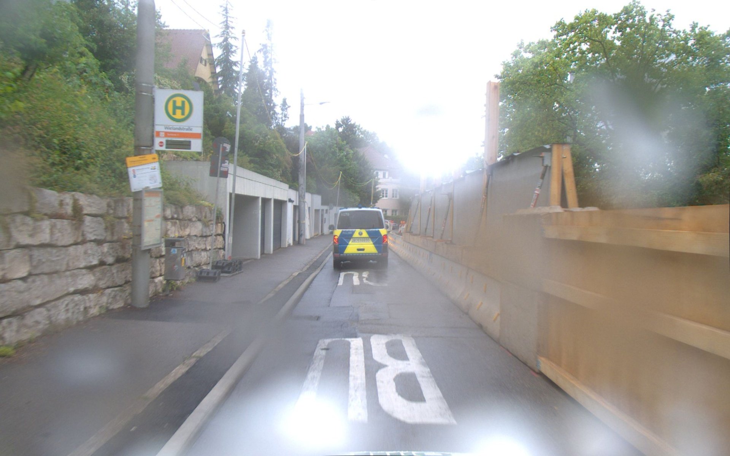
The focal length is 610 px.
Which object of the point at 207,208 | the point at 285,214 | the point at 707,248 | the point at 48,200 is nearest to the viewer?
the point at 707,248

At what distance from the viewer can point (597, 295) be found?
16.5 feet

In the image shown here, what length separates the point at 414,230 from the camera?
79.3 ft

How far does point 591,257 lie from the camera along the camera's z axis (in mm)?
5413

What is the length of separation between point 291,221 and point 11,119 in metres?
25.4

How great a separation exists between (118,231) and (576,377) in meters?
7.33

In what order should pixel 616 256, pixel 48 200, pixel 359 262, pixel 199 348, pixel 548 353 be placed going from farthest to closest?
1. pixel 359 262
2. pixel 48 200
3. pixel 199 348
4. pixel 548 353
5. pixel 616 256

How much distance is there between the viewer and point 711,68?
63.1 ft

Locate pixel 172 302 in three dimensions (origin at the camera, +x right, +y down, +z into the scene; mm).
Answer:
(-3217, 1204, 9933)

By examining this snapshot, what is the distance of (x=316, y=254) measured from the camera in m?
26.0

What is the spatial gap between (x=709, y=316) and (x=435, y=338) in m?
4.62

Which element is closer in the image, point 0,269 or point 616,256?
point 616,256

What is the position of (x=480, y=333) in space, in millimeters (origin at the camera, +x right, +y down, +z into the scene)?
(1479, 1415, 8329)

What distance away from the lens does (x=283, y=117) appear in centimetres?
6034

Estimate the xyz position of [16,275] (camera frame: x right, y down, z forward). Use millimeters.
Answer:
(-3834, 528, 6651)

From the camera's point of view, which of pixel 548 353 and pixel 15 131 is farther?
pixel 15 131

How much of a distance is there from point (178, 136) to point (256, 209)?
42.9 ft

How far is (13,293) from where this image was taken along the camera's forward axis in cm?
656

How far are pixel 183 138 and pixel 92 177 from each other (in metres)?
1.82

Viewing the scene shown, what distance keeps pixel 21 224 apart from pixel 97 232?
2104 millimetres

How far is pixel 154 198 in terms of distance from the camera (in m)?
9.54

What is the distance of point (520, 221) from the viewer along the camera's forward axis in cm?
729

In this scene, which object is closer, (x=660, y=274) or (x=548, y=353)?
(x=660, y=274)
